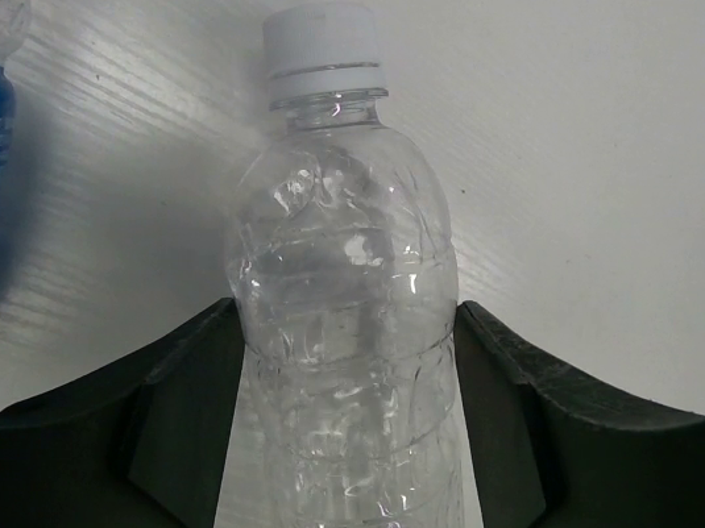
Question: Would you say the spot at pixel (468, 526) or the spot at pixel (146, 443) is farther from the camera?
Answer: the spot at pixel (468, 526)

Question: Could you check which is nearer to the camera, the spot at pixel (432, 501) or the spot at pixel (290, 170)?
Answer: the spot at pixel (290, 170)

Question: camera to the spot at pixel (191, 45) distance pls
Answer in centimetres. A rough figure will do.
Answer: 16 centimeters

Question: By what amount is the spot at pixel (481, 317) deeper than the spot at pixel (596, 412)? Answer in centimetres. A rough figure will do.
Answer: 6 centimeters

